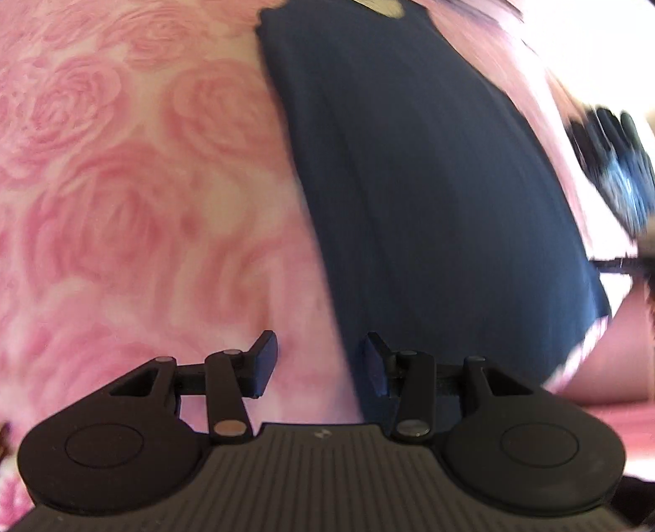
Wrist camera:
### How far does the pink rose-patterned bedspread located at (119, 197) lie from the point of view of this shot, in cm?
The camera is 14.8 centimeters from the pink rose-patterned bedspread located at (119, 197).

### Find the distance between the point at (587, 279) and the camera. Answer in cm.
Its depth is about 33.4 centimeters.

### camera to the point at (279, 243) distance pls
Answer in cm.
About 18.0 centimeters.

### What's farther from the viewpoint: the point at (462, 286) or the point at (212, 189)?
The more distant is the point at (462, 286).

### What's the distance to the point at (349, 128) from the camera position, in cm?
Looks like 21.0 centimeters.

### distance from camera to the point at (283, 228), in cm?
I'd say 18.4 centimeters.

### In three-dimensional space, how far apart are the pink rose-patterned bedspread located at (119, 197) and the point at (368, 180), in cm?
16.0 centimeters

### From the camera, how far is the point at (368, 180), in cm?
Estimated at 20.4 centimeters.

